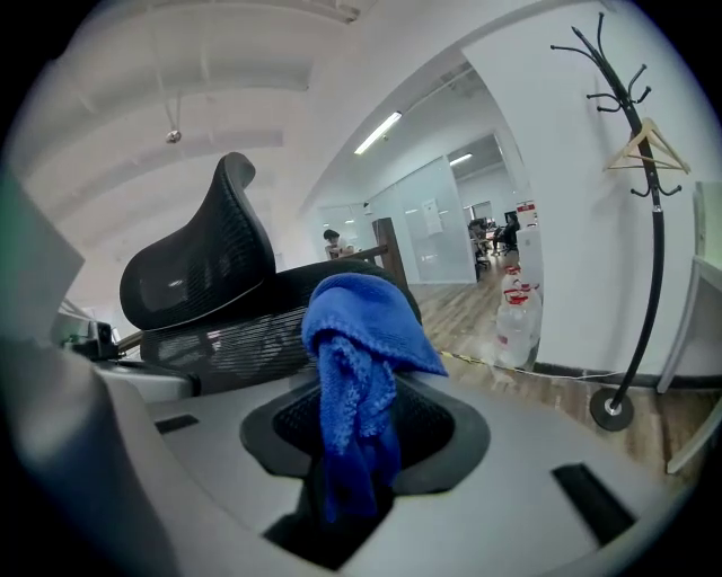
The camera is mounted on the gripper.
the surface at (x=411, y=172) depth value (m) = 2.99
the surface at (x=380, y=194) z distance from camera (m) = 3.84
sensor-to-cloth at (x=362, y=337) distance (m) = 0.09
the cloth at (x=362, y=337) → the surface at (x=439, y=318) length (m) = 2.25
the surface at (x=511, y=311) vs the surface at (x=475, y=364) farther = surface at (x=475, y=364)
estimated depth of the surface at (x=469, y=276) (m) = 2.90
